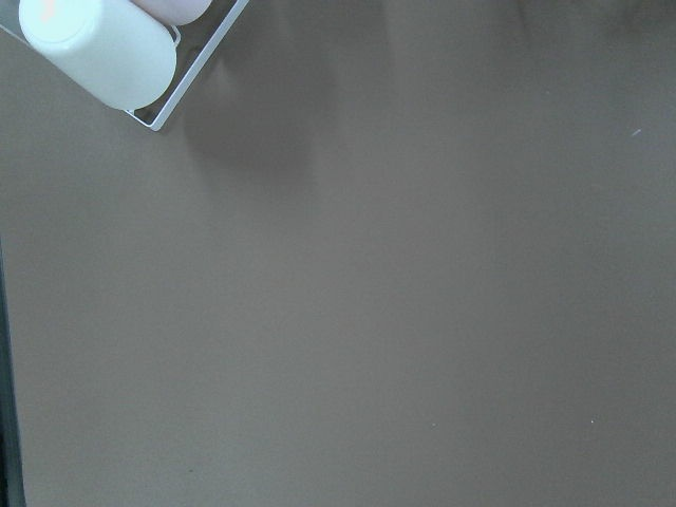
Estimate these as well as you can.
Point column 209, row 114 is 0.0 centimetres above the tabletop.
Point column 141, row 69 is 10.5 centimetres above the tabletop.
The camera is 43.8 centimetres above the tabletop.
